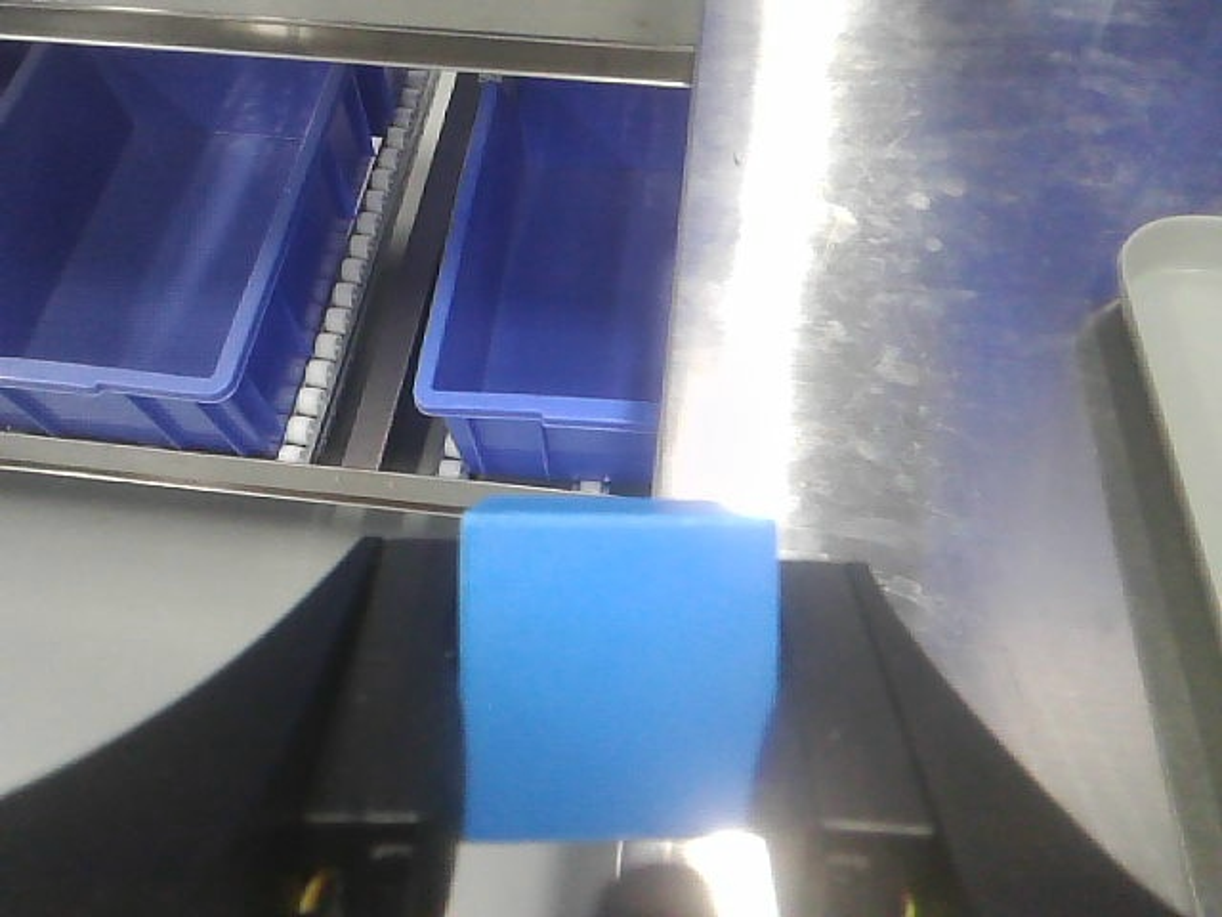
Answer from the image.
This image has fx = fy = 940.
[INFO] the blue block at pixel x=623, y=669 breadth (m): 0.032
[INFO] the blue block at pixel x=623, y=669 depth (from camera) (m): 0.096
